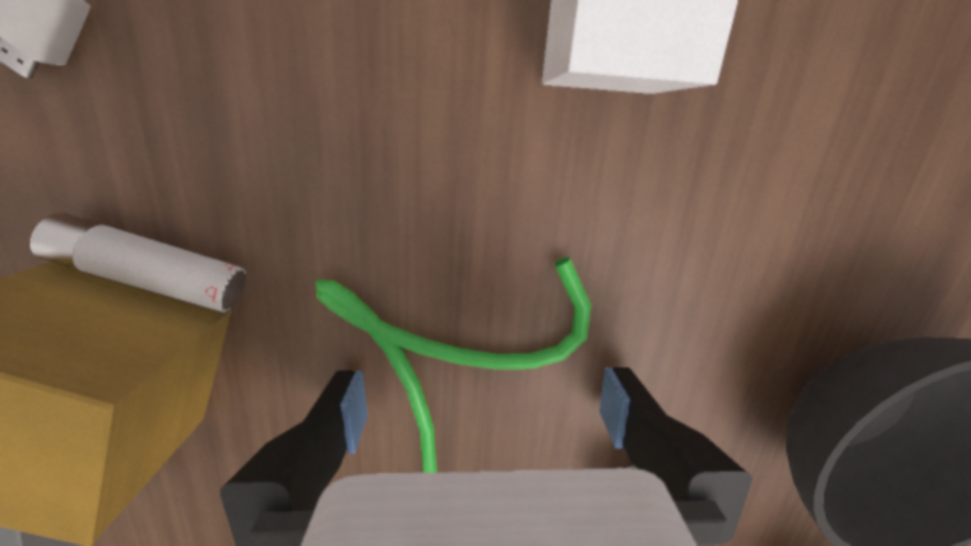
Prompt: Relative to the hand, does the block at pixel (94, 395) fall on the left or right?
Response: Left

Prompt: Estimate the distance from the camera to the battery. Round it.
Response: 11 centimeters

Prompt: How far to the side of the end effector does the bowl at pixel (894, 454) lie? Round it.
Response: Right: 16 centimeters

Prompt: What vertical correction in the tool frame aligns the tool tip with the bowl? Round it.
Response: Down: 3 centimeters

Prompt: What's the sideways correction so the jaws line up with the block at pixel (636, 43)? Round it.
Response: Right: 3 centimeters

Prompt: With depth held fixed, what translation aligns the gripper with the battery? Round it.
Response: Left: 10 centimeters, then up: 6 centimeters

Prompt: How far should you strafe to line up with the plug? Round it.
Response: Left: 11 centimeters

